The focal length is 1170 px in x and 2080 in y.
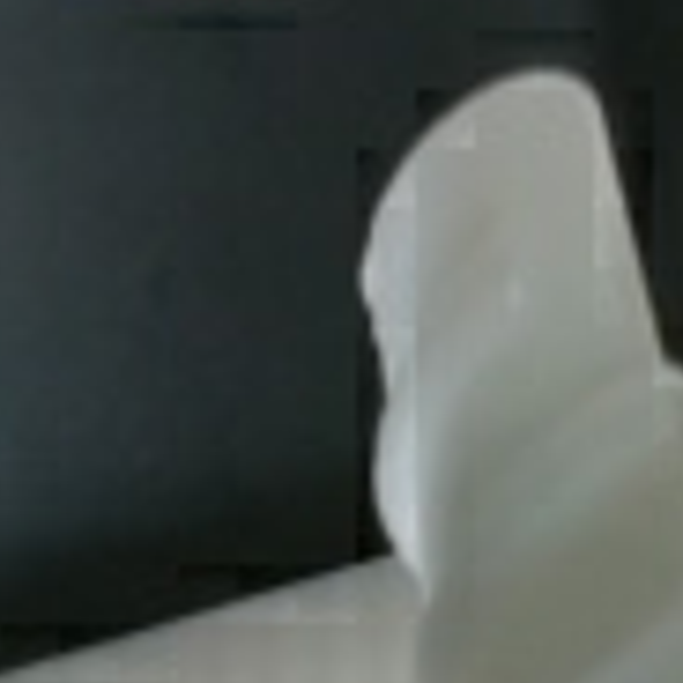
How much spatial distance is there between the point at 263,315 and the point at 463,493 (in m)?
0.120

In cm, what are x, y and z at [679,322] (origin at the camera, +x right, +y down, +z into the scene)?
(5.9, -0.2, 20.0)

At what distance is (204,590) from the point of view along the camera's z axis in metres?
0.228

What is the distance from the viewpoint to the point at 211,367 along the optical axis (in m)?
0.206

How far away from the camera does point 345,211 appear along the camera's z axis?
0.629 ft

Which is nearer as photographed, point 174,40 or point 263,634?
point 174,40

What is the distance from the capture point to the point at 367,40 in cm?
17.8

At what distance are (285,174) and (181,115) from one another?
0.016 meters

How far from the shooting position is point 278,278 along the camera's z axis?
19.8 cm

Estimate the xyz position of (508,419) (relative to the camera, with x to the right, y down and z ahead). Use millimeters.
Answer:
(12, 3, 83)

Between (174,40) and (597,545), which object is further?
(174,40)

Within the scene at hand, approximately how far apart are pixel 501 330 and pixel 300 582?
147 mm

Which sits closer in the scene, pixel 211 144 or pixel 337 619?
pixel 211 144

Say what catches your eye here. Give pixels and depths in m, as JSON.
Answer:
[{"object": "held leg", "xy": [530, 389], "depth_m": 0.083}]

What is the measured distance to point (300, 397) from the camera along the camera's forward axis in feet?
0.683

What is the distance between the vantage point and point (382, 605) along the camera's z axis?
220 millimetres

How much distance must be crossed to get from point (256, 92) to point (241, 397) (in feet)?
0.122

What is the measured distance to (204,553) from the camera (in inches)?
8.83
